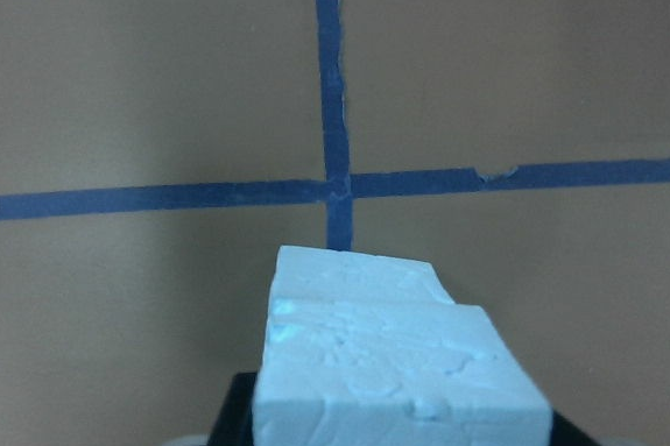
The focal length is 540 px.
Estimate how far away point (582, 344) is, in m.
0.23
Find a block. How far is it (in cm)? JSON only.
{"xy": [380, 387], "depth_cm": 12.5}
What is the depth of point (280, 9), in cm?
20.2
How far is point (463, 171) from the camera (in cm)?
21.2
